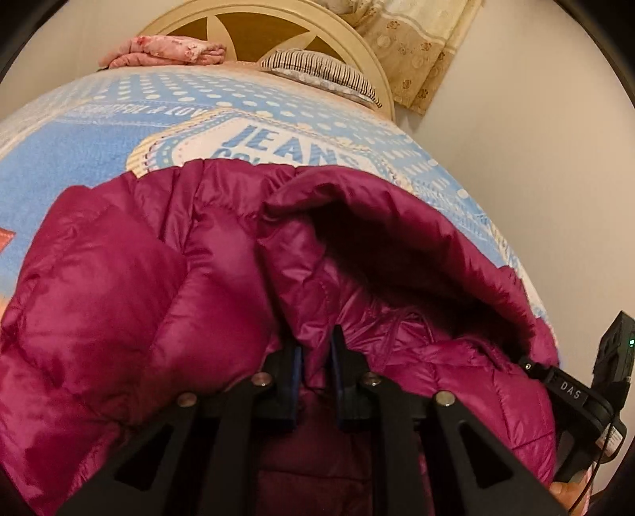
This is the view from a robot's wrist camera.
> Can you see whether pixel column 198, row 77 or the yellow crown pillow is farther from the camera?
No yellow crown pillow visible.
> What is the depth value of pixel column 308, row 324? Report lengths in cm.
10 centimeters.
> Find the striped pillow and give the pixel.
column 318, row 74
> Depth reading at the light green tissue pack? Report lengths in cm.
Not visible.
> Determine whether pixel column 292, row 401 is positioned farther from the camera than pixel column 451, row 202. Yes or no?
No.
